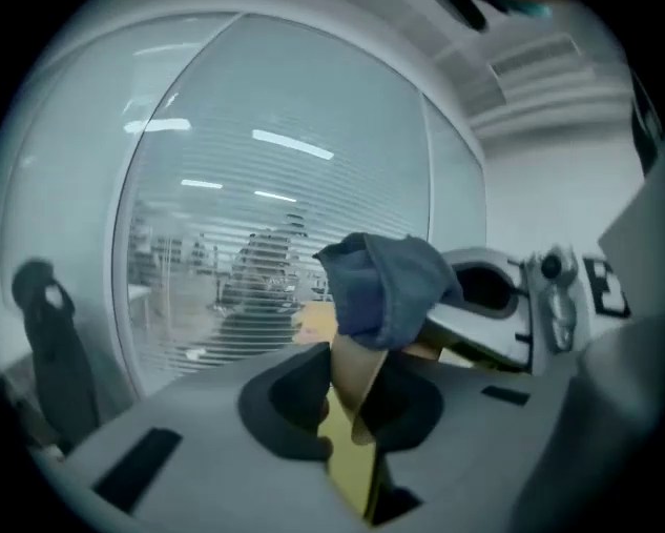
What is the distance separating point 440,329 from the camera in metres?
0.082

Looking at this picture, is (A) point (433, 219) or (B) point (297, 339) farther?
(A) point (433, 219)

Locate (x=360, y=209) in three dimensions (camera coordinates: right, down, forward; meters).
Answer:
(0.092, -0.185, 0.493)

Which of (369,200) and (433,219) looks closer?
(369,200)

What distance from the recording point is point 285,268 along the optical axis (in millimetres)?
414

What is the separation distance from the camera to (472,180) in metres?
0.913

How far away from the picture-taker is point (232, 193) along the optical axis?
1.088 ft

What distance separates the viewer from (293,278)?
42.7 cm

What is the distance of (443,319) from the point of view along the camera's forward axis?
0.082 m

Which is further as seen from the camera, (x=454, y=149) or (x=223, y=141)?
(x=454, y=149)

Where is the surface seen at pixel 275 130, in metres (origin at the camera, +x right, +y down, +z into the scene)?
(-0.159, -0.379, 0.349)

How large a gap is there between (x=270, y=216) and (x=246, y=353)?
38.9 centimetres

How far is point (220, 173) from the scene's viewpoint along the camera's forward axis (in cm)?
30.9

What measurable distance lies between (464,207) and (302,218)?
1089 mm

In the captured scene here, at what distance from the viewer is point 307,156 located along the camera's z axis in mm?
398

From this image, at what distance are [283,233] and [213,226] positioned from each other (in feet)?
0.569

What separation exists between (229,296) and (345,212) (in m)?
0.401
